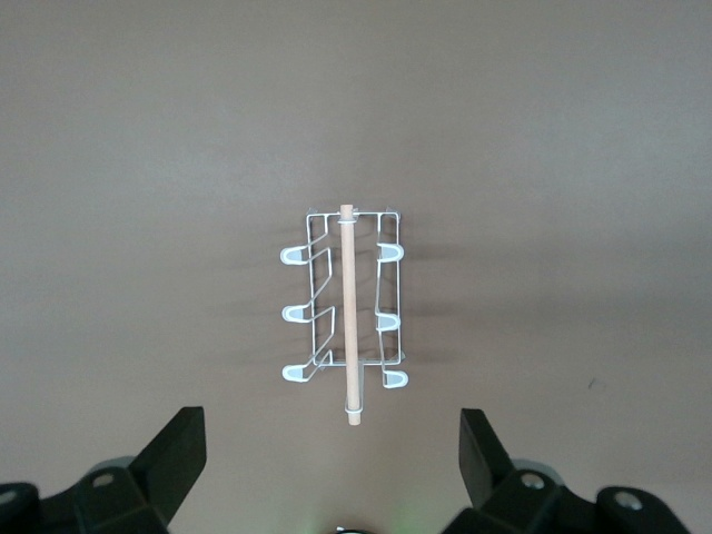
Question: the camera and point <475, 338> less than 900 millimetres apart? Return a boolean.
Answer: true

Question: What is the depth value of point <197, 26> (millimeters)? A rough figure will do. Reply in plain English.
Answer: Roughly 599 millimetres from the viewpoint.

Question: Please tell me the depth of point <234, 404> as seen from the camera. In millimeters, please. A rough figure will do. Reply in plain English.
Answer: About 687 millimetres from the camera.

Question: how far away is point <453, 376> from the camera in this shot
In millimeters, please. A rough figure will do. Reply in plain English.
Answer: That's 669 millimetres.

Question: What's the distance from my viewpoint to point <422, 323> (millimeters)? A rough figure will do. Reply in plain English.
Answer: I'd estimate 657 millimetres.

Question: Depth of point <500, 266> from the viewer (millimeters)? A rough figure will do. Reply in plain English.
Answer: Point <500, 266> sits about 639 millimetres away.

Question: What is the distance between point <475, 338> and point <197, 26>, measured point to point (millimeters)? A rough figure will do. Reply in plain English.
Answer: Around 605 millimetres, point to point.

